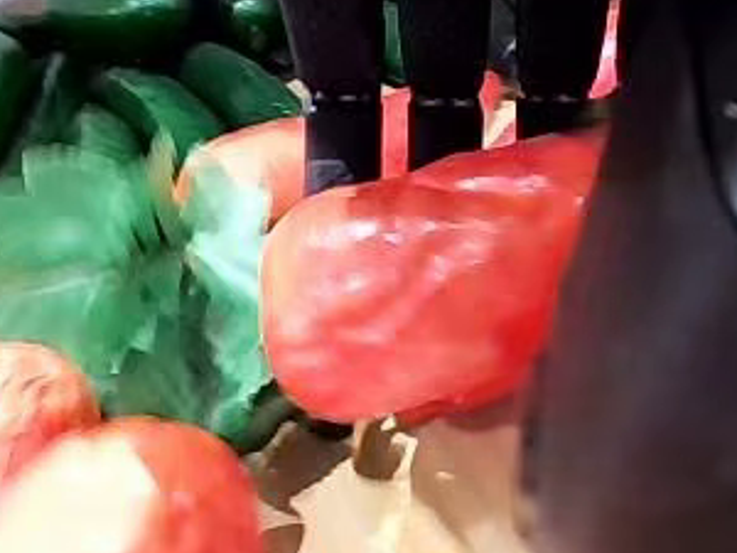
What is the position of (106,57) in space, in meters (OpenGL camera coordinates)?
(-0.105, 0.090, -0.324)

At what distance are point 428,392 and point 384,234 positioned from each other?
22mm

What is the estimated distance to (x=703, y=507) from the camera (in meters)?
0.073

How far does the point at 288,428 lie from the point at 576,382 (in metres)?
0.118

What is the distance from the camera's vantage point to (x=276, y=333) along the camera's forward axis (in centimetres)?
10.5

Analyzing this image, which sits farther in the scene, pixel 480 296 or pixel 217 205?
pixel 217 205

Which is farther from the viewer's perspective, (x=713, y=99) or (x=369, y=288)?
(x=369, y=288)

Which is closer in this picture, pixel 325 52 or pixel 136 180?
pixel 325 52

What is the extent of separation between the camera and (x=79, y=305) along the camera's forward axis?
181 mm

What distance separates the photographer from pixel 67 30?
32.7 centimetres

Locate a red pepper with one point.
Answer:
(404, 286)

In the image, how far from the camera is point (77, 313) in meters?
0.180

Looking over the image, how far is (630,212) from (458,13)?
73 mm

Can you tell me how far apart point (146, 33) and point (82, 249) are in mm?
165

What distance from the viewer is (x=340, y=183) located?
0.457 ft

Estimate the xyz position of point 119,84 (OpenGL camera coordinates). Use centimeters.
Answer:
(-8.7, 6.9, -28.2)

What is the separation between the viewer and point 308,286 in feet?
0.336

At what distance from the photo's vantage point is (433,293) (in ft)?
0.321
